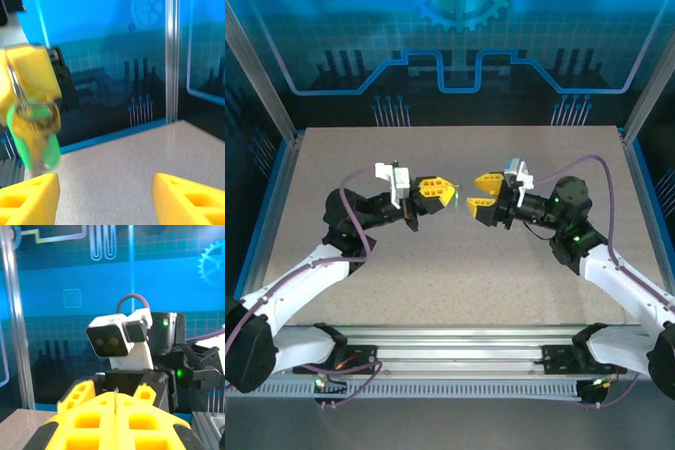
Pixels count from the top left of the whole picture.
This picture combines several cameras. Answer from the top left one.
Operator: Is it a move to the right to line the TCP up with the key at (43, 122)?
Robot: no
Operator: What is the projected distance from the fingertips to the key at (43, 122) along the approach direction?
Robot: ~2.0 cm
